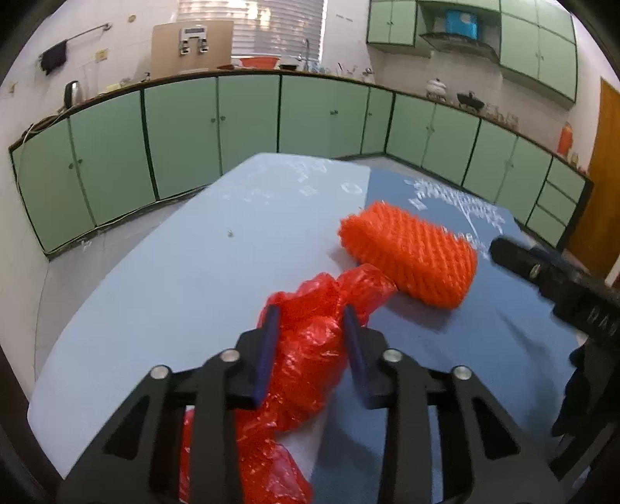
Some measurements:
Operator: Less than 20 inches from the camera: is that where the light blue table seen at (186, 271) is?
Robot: Yep
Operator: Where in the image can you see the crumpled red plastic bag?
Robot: (306, 349)
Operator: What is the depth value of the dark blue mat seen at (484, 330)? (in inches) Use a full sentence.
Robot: Looking through the camera, the dark blue mat seen at (484, 330) is about 6.4 inches away.
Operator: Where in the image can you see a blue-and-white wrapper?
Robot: I can't tell, because I don't see any blue-and-white wrapper.
